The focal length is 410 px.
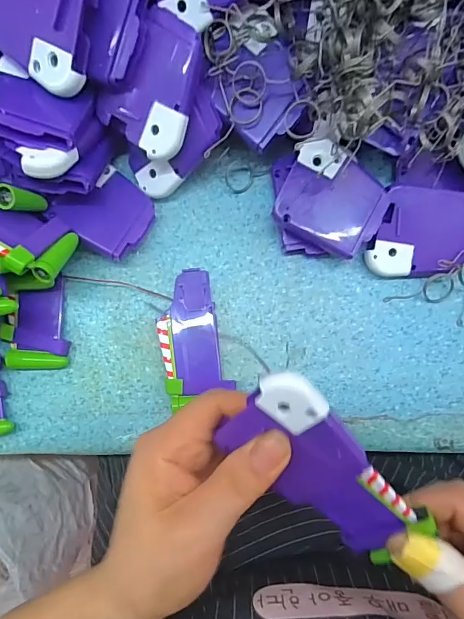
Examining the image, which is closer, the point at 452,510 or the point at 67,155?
the point at 452,510

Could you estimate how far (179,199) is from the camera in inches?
11.03

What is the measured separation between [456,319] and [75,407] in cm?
25.4

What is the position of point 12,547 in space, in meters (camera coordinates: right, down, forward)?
(-0.315, 0.340, 0.523)

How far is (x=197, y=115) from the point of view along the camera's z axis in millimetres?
248

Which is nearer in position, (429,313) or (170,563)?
(170,563)

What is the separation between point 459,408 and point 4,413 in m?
0.30

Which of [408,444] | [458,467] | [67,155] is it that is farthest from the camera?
[458,467]

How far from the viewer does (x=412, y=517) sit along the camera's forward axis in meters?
0.19

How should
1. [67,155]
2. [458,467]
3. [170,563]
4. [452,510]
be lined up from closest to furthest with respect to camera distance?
1. [170,563]
2. [452,510]
3. [67,155]
4. [458,467]

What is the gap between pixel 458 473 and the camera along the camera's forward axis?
416 millimetres

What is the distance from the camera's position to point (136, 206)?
0.878 ft

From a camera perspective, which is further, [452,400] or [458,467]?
[458,467]

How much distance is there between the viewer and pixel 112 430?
258 mm

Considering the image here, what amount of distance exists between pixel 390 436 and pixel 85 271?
227 mm

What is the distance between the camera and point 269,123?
0.823 ft

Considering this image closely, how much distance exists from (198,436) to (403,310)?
0.17 metres

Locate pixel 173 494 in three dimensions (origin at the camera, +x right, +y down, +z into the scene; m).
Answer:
(-0.026, 0.083, 0.171)

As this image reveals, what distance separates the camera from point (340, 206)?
0.26 meters

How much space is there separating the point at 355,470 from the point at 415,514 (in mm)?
43

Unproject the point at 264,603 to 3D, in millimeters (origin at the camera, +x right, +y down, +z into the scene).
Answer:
(22, 198, 246)

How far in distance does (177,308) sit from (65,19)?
15.0cm

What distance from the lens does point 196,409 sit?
0.605 ft
